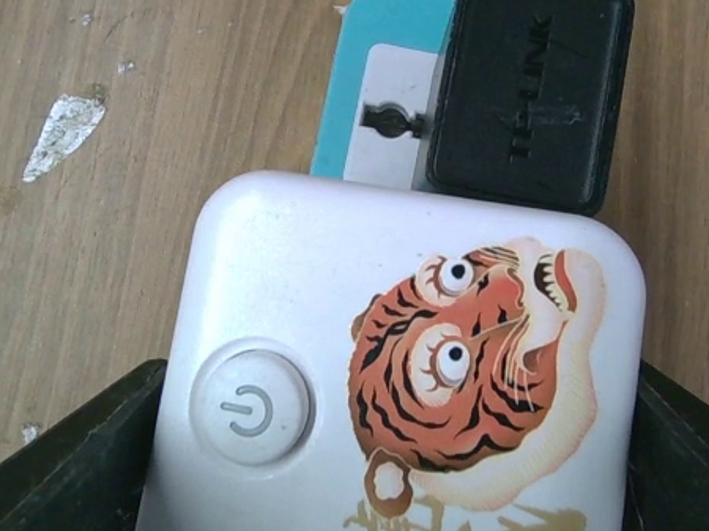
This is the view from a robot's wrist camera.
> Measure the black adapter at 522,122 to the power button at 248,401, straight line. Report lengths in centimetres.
Somewhere around 5.1 cm.
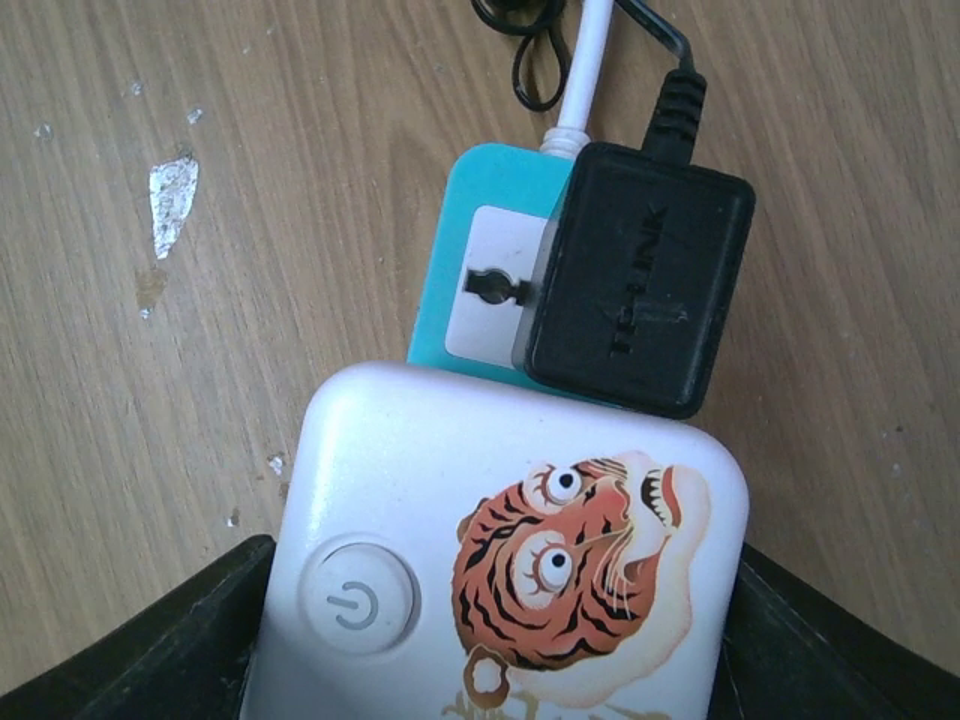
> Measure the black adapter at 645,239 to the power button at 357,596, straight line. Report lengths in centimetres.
Somewhere around 6.1 cm.
